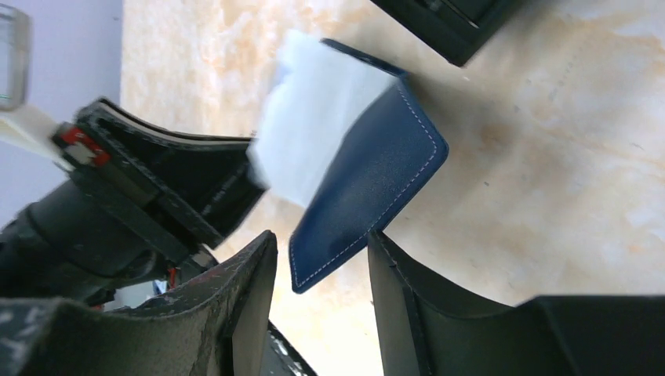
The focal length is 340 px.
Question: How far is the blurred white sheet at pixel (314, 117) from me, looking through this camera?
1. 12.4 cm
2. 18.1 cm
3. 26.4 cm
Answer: 2

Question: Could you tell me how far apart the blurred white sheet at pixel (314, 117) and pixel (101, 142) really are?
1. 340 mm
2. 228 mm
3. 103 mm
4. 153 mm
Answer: 3

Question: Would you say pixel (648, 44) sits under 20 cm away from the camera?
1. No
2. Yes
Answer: 2

